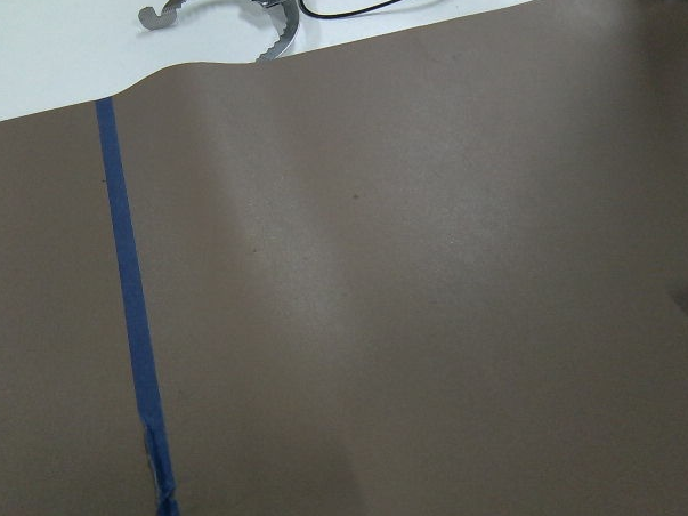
- Could you check which is nearer to the camera, point (657,163) or point (250,408)? Tell me briefly.
- Looks like point (250,408).
- Point (385,273) is how far from the camera in mm? Tell me briefly.
- About 264 mm.
- Say the depth of point (147,162). (in mm) Tell me briefly.
- About 296 mm from the camera.
- What's the camera's distance to point (124,236) in mm? Tell me briefly.
- 273 mm.
